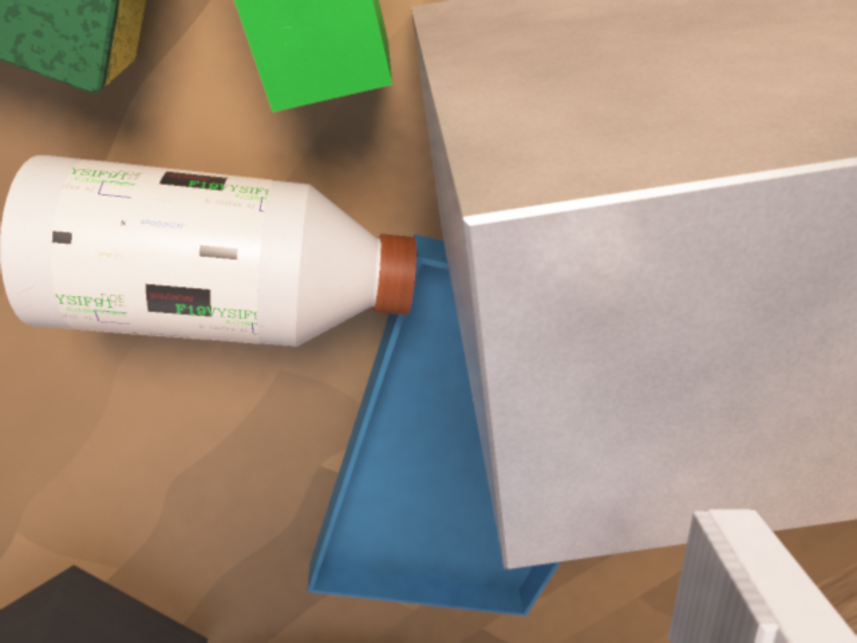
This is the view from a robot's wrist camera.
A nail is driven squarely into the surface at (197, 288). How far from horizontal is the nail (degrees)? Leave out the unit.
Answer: 80
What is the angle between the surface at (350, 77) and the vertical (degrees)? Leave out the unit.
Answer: 90
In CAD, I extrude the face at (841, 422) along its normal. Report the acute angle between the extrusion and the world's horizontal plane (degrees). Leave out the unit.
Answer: 90
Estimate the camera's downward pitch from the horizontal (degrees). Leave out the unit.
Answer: 55
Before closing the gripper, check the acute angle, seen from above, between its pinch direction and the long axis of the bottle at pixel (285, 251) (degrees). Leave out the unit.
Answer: 7
